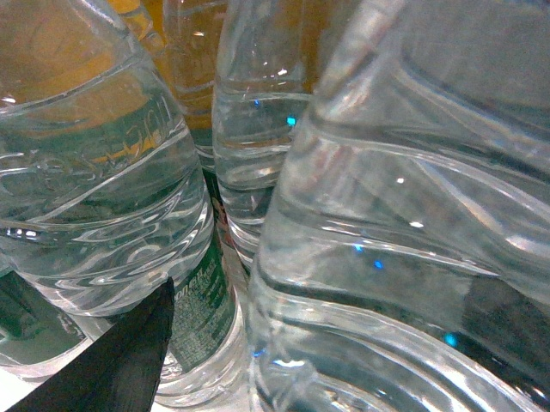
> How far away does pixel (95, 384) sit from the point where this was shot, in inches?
2.5 inches from the camera.
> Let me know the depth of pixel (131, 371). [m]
About 0.076 metres.
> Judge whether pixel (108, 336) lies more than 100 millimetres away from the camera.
No
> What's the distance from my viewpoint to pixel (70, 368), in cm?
Roughly 6.8 centimetres from the viewpoint.
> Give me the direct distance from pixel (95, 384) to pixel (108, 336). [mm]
Around 13 millimetres, point to point.
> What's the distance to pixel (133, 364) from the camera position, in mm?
Estimated at 76 millimetres.
